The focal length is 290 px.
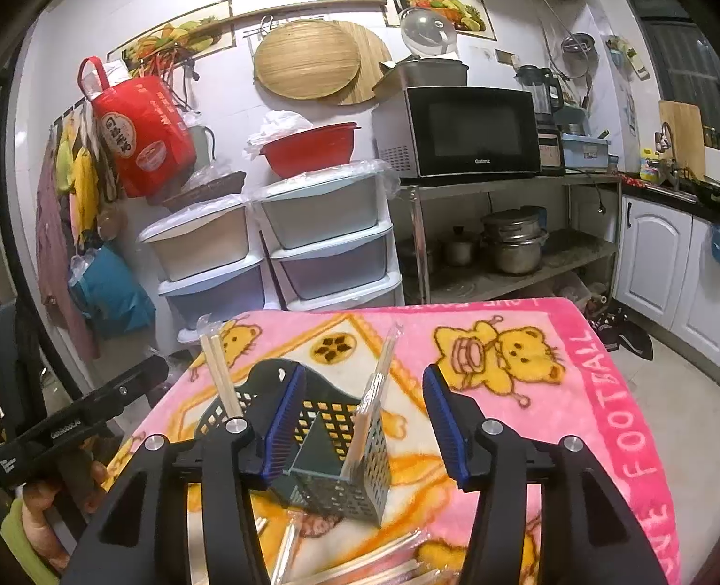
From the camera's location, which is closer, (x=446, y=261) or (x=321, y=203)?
(x=321, y=203)

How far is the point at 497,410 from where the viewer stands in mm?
315

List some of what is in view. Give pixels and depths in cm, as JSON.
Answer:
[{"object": "microwave", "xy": [465, 132], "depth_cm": 65.8}, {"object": "holder", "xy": [329, 451], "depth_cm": 26.2}]

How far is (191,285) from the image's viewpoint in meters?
0.693

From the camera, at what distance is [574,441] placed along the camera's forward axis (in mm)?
63

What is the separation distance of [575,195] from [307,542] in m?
1.811

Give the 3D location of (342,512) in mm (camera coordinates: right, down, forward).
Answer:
(-18, 216, 223)

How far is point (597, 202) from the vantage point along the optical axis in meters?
1.086

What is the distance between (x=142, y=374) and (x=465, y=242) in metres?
1.072

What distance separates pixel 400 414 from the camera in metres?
0.351

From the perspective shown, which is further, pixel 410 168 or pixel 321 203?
pixel 410 168

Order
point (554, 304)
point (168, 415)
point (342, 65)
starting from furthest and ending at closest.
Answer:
1. point (342, 65)
2. point (554, 304)
3. point (168, 415)

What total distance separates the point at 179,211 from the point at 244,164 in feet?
1.104

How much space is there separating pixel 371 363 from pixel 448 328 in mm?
156

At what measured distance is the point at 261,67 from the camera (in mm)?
752

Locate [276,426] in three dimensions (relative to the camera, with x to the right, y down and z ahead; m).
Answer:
(-0.027, 0.043, 0.084)

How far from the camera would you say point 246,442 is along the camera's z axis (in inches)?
2.92

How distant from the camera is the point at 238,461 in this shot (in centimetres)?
6.7
